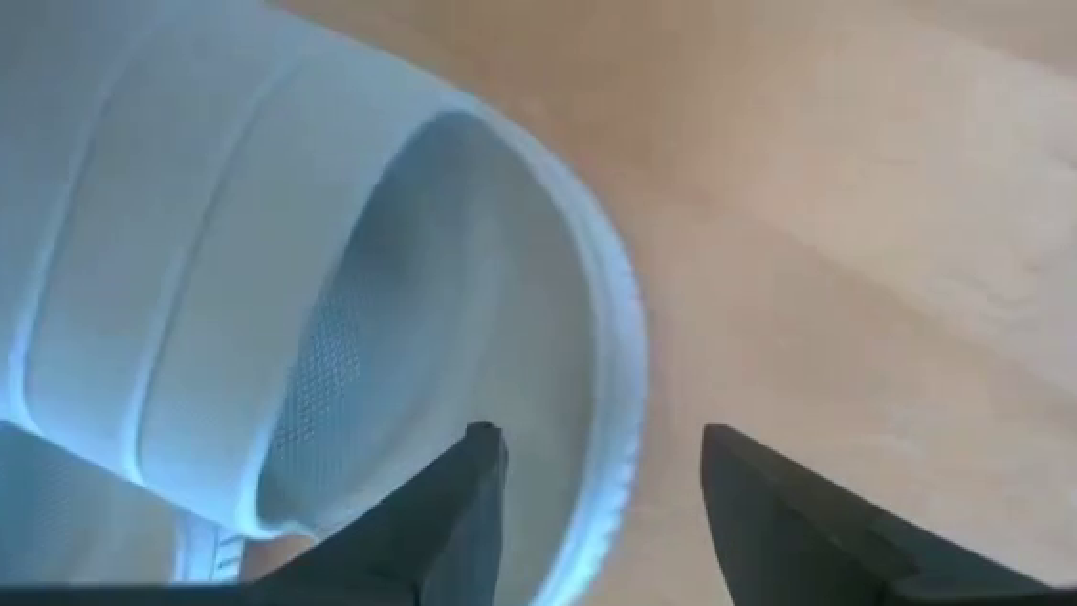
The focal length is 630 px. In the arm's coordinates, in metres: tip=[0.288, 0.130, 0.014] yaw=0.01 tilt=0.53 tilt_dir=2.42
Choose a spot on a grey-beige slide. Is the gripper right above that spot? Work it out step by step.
Grey-beige slide: pixel (234, 228)
Spot straight below the gripper: (650, 429)
Error right in the picture ≈ -0.051 m
Error up in the picture ≈ 0.037 m
Picture right, in the arm's axes = (cos(yaw), sin(yaw)) = (cos(0.01), sin(0.01)) = (1.000, 0.010)
Picture up, in the arm's axes = (-sin(yaw), cos(yaw)) = (-0.010, 1.000)
Move = error right × picture right + error up × picture up = -0.051 × (1.000, 0.010) + 0.037 × (-0.010, 1.000) = (-0.051, 0.036) m
New position = tip + move = (0.288, 0.130) + (-0.051, 0.036) = (0.237, 0.166) m
Distance to move = √((-0.051)² + 0.036²) = 0.062 m
Lined up (within 0.02 m)? 0.062 ≥ 0.02, so no
